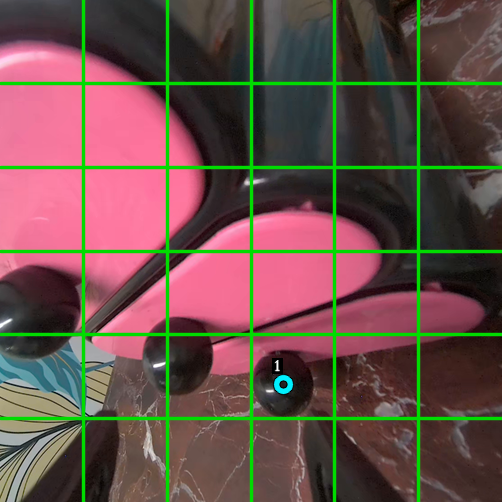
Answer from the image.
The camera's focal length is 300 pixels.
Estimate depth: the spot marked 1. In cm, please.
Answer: 15cm
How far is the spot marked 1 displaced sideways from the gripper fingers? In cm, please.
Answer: 4cm right
